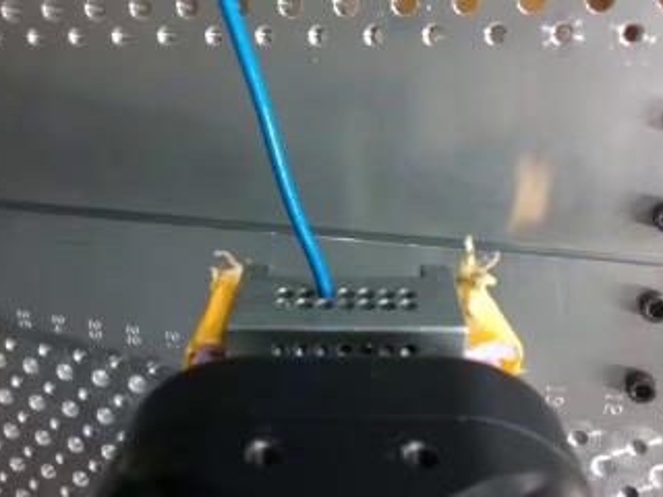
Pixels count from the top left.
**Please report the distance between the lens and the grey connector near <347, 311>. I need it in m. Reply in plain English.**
Roughly 0.114 m.

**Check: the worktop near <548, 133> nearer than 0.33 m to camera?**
yes

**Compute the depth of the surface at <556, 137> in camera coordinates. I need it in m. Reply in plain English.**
That's 0.204 m.

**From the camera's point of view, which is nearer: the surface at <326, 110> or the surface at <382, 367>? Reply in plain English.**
the surface at <382, 367>

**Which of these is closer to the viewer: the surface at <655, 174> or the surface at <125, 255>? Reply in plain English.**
The surface at <655, 174>, by the look of it.

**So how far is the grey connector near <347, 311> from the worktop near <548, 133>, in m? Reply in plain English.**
Around 0.123 m.

